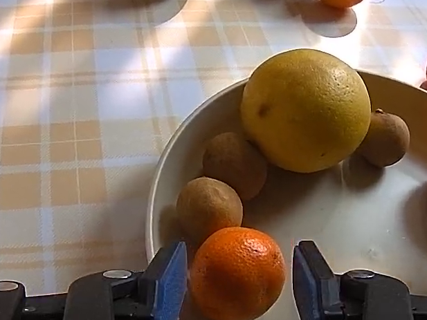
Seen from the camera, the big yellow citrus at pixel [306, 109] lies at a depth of 207 mm.
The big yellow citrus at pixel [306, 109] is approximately 54 mm in width.
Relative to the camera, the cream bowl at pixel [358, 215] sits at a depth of 232 mm.
